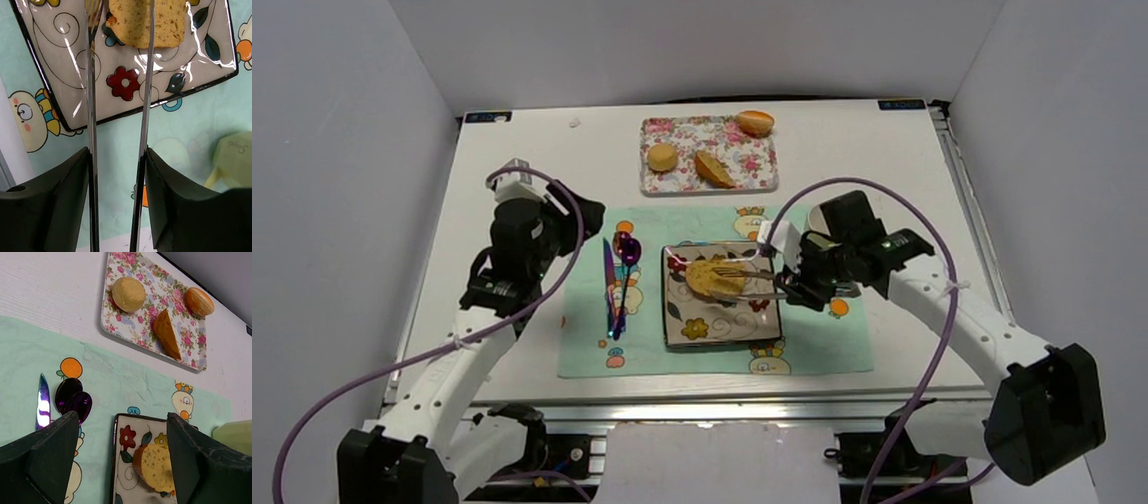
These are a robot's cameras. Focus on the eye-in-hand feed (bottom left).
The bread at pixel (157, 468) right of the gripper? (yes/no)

yes

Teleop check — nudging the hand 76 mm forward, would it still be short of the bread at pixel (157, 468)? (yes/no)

no

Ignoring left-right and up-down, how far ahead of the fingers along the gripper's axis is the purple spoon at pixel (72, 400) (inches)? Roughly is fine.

approx. 4 in

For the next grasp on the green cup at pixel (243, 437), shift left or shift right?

right

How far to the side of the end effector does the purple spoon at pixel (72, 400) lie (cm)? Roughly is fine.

8 cm to the left

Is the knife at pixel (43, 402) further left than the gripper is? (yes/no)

yes

